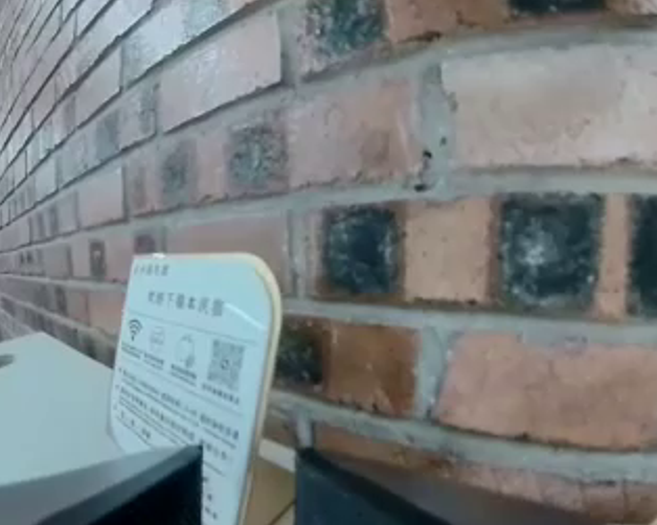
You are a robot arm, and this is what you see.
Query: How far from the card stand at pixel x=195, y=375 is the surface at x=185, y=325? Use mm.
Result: My estimate is 24 mm.
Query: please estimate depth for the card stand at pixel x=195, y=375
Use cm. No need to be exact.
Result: Around 13 cm.
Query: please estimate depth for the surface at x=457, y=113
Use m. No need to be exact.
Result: 0.13 m.
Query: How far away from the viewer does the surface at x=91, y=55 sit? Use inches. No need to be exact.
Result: Its depth is about 10 in.
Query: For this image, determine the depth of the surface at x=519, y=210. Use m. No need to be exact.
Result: I'd say 0.13 m.
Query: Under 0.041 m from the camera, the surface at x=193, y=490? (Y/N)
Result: N
